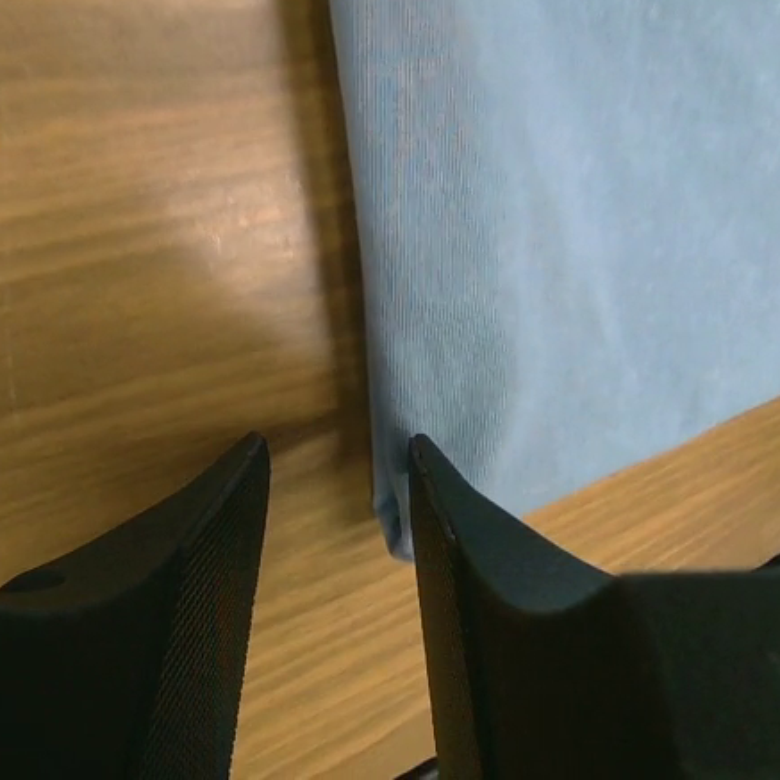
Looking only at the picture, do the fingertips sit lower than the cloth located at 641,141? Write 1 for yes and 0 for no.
1
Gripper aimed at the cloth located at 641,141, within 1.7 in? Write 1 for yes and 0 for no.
0
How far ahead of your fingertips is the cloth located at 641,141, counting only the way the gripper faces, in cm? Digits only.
6.3
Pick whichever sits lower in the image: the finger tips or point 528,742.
point 528,742
